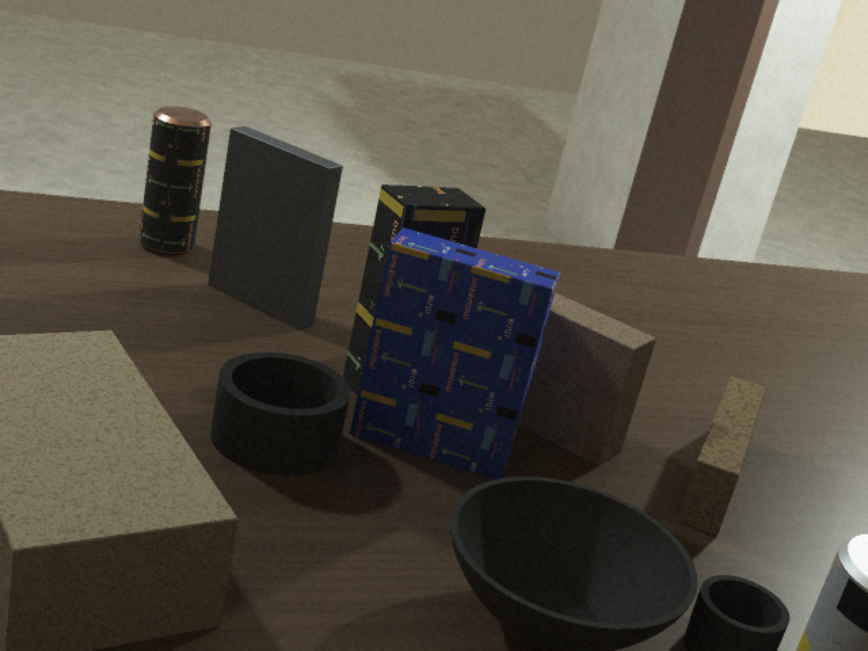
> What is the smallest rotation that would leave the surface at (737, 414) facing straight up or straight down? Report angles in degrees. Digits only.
0
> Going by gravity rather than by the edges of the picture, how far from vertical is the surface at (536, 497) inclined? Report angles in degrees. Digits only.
25
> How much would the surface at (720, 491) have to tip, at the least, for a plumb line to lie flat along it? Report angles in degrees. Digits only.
0
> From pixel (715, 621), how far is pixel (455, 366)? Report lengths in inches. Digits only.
10.0
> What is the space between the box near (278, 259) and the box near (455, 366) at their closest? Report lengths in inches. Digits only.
5.7
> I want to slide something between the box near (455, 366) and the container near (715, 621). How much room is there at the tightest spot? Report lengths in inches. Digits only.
7.1
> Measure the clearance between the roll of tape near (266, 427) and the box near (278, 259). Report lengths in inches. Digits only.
5.9
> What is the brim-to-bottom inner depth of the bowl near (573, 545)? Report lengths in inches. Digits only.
2.1
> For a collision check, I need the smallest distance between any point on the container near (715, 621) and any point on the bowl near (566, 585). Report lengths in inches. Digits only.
0.6
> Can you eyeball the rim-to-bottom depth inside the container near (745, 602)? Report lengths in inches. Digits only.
1.4
